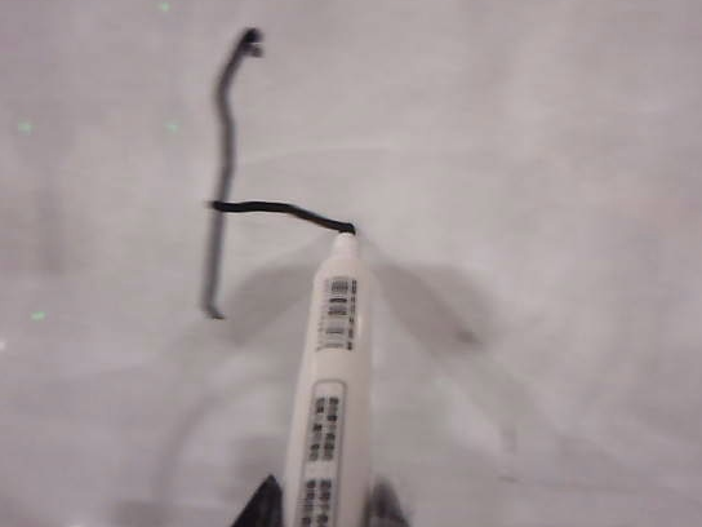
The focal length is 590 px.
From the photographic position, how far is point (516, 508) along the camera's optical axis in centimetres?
19.9

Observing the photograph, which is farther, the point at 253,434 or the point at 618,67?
the point at 253,434

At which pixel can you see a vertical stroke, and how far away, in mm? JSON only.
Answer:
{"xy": [223, 168], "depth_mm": 164}

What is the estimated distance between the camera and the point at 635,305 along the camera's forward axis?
0.164 meters

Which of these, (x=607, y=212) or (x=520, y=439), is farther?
(x=520, y=439)

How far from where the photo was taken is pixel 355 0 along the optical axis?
0.471 feet

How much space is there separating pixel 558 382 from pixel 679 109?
0.276ft

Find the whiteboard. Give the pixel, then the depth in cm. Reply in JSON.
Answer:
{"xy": [576, 154], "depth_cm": 15.0}

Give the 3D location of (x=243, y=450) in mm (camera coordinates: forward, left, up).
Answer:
(204, 37, -64)

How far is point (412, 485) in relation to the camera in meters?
0.200

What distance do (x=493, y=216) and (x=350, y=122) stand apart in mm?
46

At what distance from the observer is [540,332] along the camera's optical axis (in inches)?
6.76

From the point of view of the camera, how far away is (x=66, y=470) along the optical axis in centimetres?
21.7

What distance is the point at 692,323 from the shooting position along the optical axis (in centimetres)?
16.4

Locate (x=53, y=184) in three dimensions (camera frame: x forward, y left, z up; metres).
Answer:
(0.173, 0.085, 0.023)

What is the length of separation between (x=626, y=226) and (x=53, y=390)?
0.188 metres

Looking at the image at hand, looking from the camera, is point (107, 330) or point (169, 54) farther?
point (107, 330)

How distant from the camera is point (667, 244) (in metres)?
0.156

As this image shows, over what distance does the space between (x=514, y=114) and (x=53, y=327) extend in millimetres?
155

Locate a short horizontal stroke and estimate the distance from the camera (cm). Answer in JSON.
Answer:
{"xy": [280, 209], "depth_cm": 16.7}

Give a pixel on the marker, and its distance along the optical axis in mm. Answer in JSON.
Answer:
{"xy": [328, 401], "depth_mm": 109}
